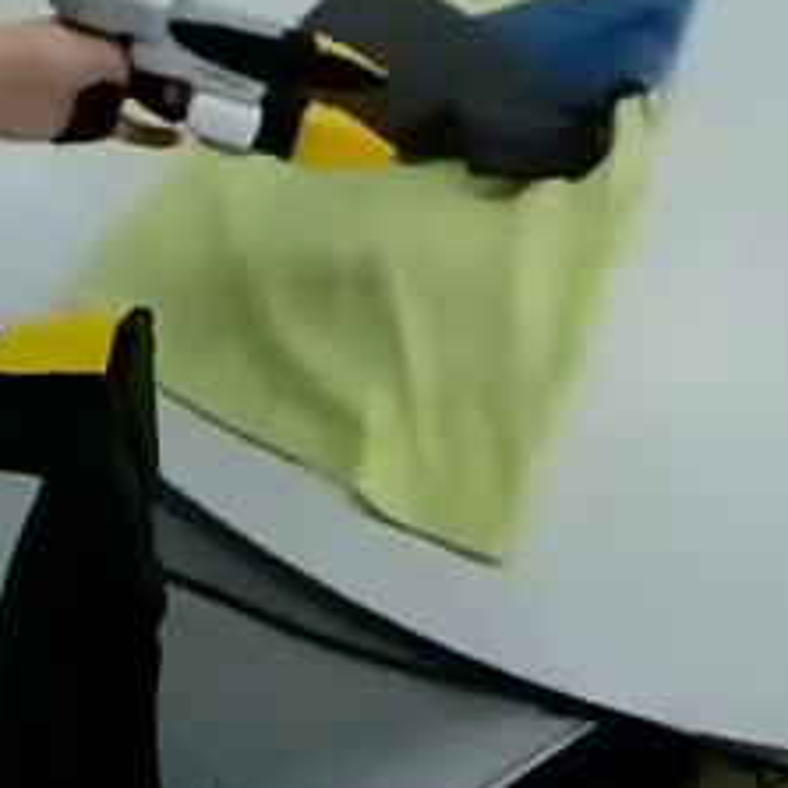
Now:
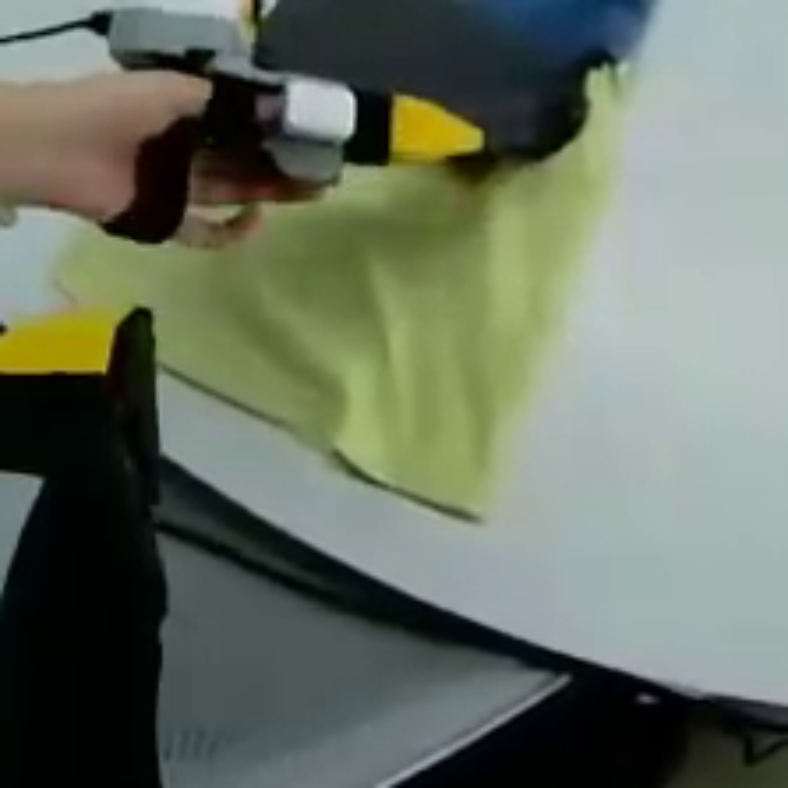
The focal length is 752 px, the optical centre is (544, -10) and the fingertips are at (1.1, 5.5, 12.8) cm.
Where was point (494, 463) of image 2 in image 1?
[518, 505]
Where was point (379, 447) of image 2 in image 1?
[401, 487]
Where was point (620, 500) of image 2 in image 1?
[646, 541]
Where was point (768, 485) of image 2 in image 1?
out of view
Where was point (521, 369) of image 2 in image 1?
[545, 404]
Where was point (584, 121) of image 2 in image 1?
[611, 148]
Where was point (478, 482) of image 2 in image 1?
[502, 525]
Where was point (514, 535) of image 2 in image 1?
[536, 574]
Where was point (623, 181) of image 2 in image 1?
[651, 210]
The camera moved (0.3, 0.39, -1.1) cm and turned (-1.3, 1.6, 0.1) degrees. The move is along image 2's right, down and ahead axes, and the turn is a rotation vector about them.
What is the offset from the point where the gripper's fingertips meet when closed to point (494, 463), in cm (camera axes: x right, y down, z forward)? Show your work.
In image 1: (518, 505)
Lens distortion: too large to triangulate
Depth ≈ 25.9 cm
Right of the camera ≈ -2.0 cm
Down from the camera ≈ 19.1 cm
From the fingertips = (right, down, depth) − fingertips = (-2.0, 19.1, 25.9) − (1.1, 5.5, 12.8) = (-3.1, 13.6, 13.1) cm
Would closing now pinch that exact spot? no
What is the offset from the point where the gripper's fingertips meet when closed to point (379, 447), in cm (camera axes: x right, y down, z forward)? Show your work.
In image 1: (401, 487)
Lens distortion: too large to triangulate
Depth ≈ 27.4 cm
Right of the camera ≈ -7.0 cm
Down from the camera ≈ 19.6 cm
From the fingertips = (right, down, depth) − fingertips = (-7.0, 19.6, 27.4) − (1.1, 5.5, 12.8) = (-8.1, 14.1, 14.6) cm
Would closing now pinch that exact spot? no
